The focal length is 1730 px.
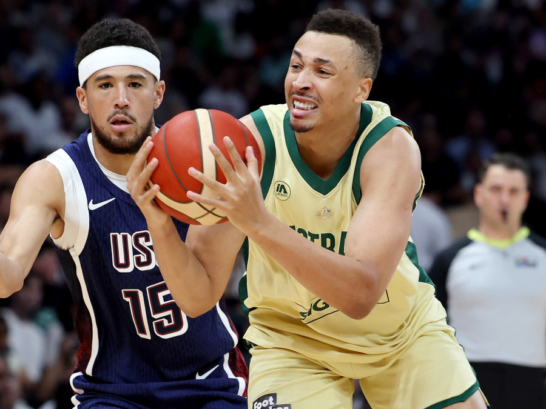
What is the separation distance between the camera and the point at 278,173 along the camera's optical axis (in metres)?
7.17

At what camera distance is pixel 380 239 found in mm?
6273

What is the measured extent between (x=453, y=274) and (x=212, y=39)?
11.9 m

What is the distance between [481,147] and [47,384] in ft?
34.8

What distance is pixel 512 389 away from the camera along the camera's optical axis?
11.5 m

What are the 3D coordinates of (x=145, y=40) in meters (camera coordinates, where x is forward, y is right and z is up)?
(8.26, -0.61, 0.78)

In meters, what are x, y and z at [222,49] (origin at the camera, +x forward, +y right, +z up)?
(23.54, -0.68, 2.11)

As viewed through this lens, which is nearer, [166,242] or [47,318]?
[166,242]

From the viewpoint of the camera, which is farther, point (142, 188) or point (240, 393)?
point (240, 393)

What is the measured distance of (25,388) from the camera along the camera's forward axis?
46.0ft

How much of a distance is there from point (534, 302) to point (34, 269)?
5437mm

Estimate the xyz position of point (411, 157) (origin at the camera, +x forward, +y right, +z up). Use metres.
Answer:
(6.85, 0.55, 0.18)

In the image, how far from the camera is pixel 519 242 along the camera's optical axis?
12.1 m

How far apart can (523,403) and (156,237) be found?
5.48m

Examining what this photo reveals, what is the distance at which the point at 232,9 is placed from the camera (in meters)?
24.5

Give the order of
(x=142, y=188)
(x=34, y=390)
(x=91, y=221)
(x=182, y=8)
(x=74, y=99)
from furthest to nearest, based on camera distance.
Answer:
(x=182, y=8) > (x=74, y=99) > (x=34, y=390) > (x=91, y=221) > (x=142, y=188)

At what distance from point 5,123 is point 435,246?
5030mm

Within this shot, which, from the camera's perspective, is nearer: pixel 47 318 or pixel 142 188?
pixel 142 188

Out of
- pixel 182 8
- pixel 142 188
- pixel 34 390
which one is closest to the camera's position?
pixel 142 188

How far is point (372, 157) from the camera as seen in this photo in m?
6.86

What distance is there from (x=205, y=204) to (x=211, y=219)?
1.37 feet

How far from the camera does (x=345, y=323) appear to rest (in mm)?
7182

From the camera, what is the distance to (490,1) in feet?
88.7
